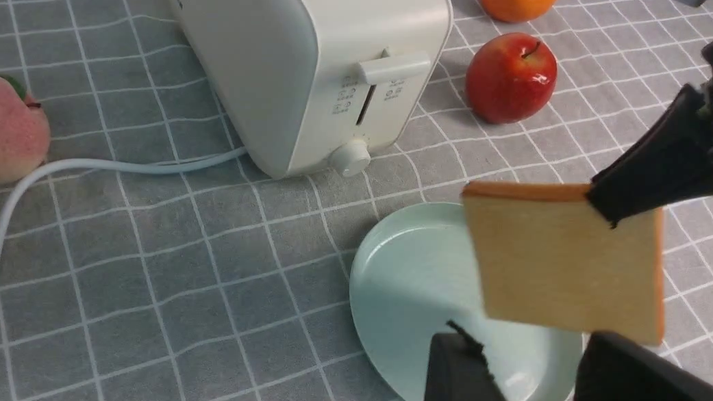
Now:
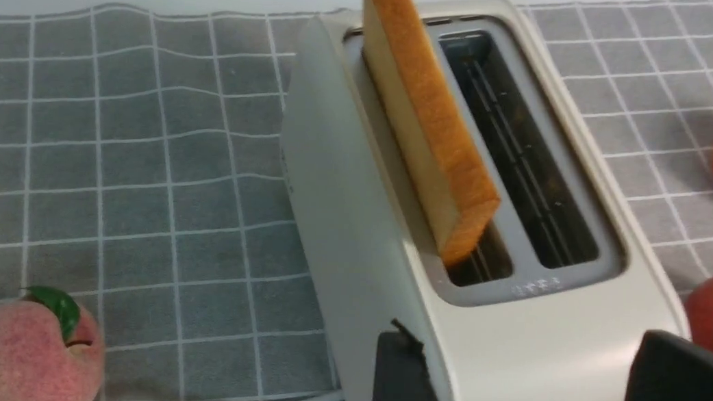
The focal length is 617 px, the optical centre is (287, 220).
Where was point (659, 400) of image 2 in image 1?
on the gripper
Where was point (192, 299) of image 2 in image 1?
[109, 101]
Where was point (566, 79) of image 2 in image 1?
out of view
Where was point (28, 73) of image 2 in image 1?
out of view
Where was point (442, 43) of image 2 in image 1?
out of view
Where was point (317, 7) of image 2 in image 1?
out of view
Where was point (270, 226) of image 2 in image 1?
[164, 52]
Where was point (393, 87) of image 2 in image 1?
out of view
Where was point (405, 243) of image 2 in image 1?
out of view
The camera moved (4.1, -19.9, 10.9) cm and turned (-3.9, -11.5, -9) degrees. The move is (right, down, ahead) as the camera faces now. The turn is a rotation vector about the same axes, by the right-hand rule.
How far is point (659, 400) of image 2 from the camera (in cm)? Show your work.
Match in image 1: it moves with the camera, so can't triangulate
Depth by eye ≈ 10.9 cm
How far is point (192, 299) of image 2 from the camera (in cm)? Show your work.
Match in image 1: (109, 101)
Lens distortion: small
With the camera's turn undone = (109, 101) rotated by (3.9, 11.5, 9) degrees = (259, 45)
Shift in y = 45 - 299 = -254 px
Pixels from centre = 45 - 220 = -175 px
Depth = (focal length · move down - pixels from centre · move ahead) / shift = (617 · (-19.9) - (-175) · 10.9) / (-254) = (-12278.3 - (-1907.5)) / (-254) = -10370.8 / (-254) = 40.8 cm
